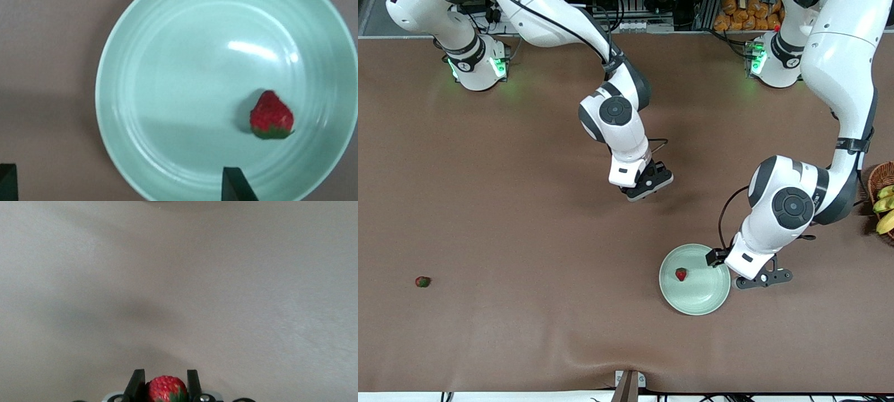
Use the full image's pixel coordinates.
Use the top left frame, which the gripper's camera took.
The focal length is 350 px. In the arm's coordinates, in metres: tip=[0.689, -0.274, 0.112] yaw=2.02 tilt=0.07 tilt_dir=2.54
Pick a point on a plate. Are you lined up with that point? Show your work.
Plate: pixel (193, 60)
Spot straight below the gripper: (120, 130)
Error right in the image ~ 0.058 m
Error up in the image ~ 0.051 m
Image right, in the arm's axes = (cos(yaw), sin(yaw)) = (cos(2.02), sin(2.02)) = (-0.434, 0.901)
Image up, in the arm's axes = (-sin(yaw), cos(yaw)) = (-0.901, -0.434)
Move = error right * image right + error up * image up = 0.058 * (-0.434, 0.901) + 0.051 * (-0.901, -0.434) = (-0.071, 0.030) m
New position = tip + move = (0.689, -0.274) + (-0.071, 0.030) = (0.618, -0.244) m
Distance to move = sqrt((-0.071)**2 + 0.030**2) = 0.077 m
Lined up (within 0.02 m)? 0.077 >= 0.02, so no
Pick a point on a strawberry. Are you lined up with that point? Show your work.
Strawberry: pixel (271, 116)
Spot straight below the gripper: (120, 130)
Error right in the image ~ 0.110 m
Error up in the image ~ 0.010 m
Image right, in the arm's axes = (cos(yaw), sin(yaw)) = (cos(2.02), sin(2.02)) = (-0.434, 0.901)
Image up, in the arm's axes = (-sin(yaw), cos(yaw)) = (-0.901, -0.434)
Move = error right * image right + error up * image up = 0.110 * (-0.434, 0.901) + 0.010 * (-0.901, -0.434) = (-0.057, 0.095) m
New position = tip + move = (0.689, -0.274) + (-0.057, 0.095) = (0.632, -0.179) m
Distance to move = sqrt((-0.057)**2 + 0.095**2) = 0.111 m
Lined up (within 0.02 m)? 0.111 >= 0.02, so no
